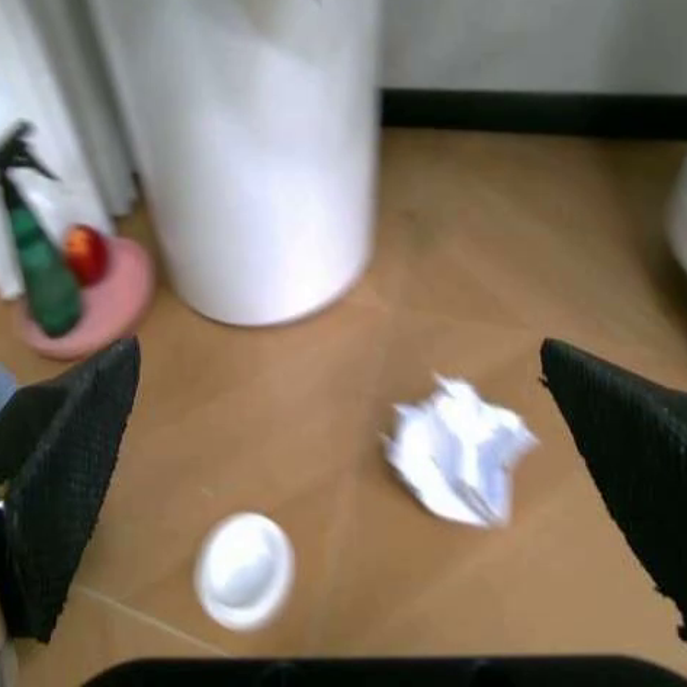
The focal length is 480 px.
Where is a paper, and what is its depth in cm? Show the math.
Position in the image: (458, 446)
Endpoints: (395, 429), (511, 469)
Size in pixels = √((511 − 395)² + (469 − 429)²) = 123 px
Real size ≈ 12.4 cm
Depth = focal length × real size / size in pixels = 480 × 12.4 / 123 = 48.4 cm
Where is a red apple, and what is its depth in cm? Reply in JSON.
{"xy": [86, 247], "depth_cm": 76.2}
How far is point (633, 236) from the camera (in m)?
0.716
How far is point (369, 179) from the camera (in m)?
0.700
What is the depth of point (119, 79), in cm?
60.7
